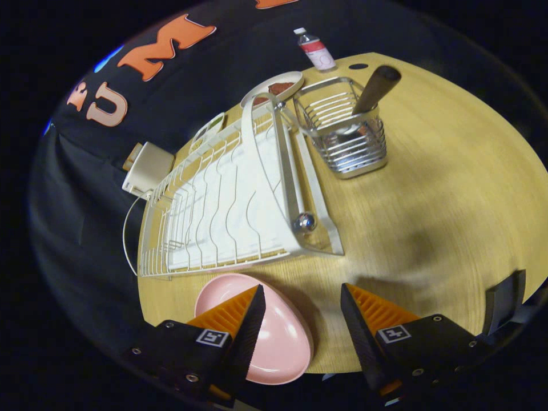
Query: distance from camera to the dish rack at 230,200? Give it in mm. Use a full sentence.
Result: From the viewpoint of this photo, the dish rack at 230,200 is 315 millimeters away.
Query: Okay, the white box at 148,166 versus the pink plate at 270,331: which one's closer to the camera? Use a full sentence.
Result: Comparing how far the white box at 148,166 and the pink plate at 270,331 are from the camera, the nearer is the pink plate.
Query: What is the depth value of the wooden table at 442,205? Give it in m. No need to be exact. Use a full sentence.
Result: Seen from the camera, the wooden table at 442,205 lies at a depth of 0.13 meters.
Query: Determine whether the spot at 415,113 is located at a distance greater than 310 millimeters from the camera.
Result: No.
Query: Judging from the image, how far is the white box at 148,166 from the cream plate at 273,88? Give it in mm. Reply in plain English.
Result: Straight-line distance, the white box at 148,166 to the cream plate at 273,88: 499 millimeters.
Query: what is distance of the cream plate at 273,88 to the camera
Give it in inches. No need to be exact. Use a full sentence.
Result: Relative to the camera, the cream plate at 273,88 sits at a depth of 17 inches.
